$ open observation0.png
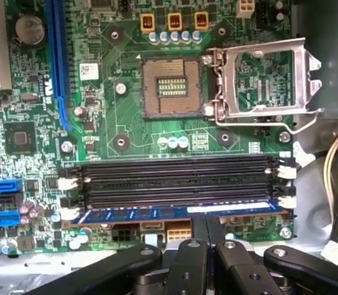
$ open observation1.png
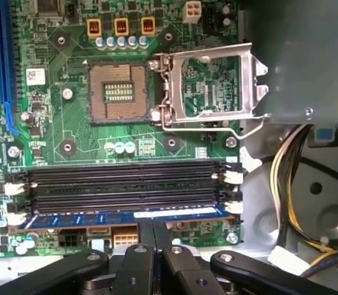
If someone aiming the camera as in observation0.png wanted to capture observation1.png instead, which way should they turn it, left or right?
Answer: right
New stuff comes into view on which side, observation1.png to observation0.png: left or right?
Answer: left
